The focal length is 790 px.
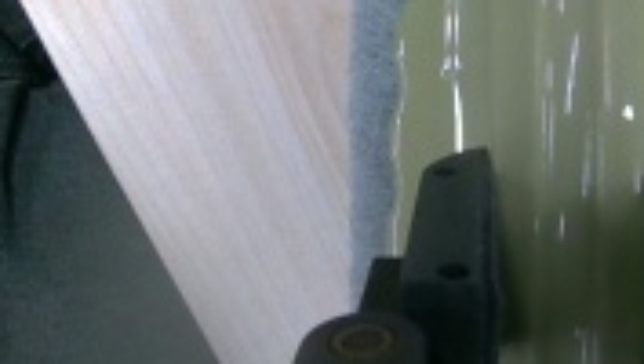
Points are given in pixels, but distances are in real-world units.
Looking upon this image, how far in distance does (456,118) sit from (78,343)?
242mm

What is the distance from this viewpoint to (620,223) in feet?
0.296

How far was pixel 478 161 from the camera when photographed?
0.098 metres

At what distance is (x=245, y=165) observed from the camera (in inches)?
8.50

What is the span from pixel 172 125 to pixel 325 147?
4.1 centimetres

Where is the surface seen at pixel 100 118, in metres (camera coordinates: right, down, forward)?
(-0.057, -0.017, 0.226)

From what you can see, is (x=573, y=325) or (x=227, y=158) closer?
(x=573, y=325)

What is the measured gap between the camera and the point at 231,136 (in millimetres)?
216

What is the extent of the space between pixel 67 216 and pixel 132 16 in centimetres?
12.8

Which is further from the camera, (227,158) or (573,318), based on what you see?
(227,158)

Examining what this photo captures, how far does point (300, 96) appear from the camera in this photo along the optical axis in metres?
0.209

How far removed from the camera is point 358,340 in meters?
0.074

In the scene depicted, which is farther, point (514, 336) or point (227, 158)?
point (227, 158)

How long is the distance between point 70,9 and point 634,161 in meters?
0.172

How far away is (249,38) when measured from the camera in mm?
210

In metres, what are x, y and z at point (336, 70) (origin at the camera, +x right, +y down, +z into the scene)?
(0.004, -0.028, 0.205)

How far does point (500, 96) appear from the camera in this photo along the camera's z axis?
0.318 feet

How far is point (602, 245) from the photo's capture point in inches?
3.57

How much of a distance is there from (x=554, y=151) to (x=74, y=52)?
163mm

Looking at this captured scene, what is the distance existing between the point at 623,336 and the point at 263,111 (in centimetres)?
13.6

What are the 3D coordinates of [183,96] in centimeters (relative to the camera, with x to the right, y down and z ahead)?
(-3.4, -2.2, 21.8)
